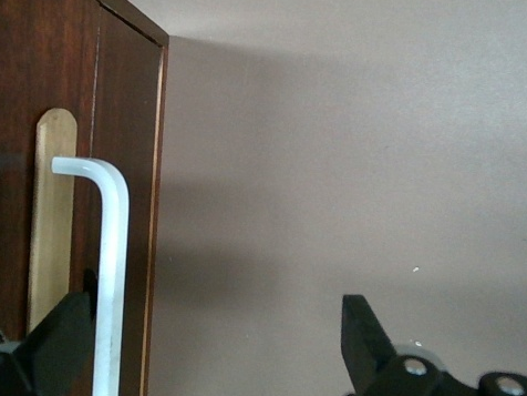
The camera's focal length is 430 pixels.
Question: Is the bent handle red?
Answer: No, the bent handle is white.

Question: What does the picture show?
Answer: A robot's or hand-held gripper's dark fingers are near a dark brown wooden cabinet or door with a white bent handle, beside a plain pale wall.

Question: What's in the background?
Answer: A plain, pale greyish wall.

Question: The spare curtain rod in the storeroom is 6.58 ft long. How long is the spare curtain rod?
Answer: 6.58 ft

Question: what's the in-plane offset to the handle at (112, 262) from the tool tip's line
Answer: Left: 4.5 cm; up: 1.5 cm.

